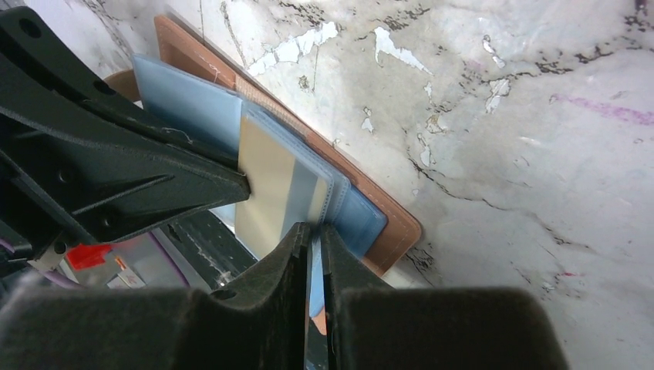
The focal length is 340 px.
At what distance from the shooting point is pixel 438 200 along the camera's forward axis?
0.111 metres

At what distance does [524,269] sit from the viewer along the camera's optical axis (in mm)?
101

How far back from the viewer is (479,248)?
109 mm

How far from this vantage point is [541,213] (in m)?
0.090

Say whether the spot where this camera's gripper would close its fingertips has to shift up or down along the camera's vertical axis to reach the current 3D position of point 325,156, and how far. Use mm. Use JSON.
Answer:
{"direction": "up", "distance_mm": 31}

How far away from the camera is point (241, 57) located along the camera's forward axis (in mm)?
144

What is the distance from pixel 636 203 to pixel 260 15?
0.419 feet

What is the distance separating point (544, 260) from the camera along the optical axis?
0.314 ft

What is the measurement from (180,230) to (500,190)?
293mm

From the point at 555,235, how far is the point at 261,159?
0.117 m

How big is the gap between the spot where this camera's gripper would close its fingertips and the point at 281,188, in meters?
0.026

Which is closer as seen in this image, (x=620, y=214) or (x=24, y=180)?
(x=620, y=214)

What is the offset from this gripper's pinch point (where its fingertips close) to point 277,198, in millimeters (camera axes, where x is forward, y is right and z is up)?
(11, -20, 13)

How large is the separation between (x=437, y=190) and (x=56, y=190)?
0.159 m

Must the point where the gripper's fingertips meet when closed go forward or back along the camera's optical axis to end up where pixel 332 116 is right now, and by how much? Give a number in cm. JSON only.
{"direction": "back", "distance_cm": 2.4}

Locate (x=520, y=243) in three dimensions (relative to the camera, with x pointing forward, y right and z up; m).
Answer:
(0.098, 0.057, -0.017)

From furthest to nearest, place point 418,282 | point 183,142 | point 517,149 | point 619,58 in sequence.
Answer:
1. point 183,142
2. point 418,282
3. point 517,149
4. point 619,58

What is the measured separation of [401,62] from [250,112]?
0.077 metres

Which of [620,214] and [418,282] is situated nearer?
[620,214]

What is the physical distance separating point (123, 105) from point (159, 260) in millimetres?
357

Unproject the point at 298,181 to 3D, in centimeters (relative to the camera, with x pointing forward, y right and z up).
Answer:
(14.7, -1.4, 0.2)

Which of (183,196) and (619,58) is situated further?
(183,196)

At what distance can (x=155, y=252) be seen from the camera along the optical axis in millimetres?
450

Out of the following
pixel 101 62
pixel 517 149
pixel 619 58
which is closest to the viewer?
pixel 619 58

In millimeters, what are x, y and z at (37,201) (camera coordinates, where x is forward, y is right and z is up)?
(145, -128, -7)

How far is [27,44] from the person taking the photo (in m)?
0.136

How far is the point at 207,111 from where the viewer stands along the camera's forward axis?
0.538 ft
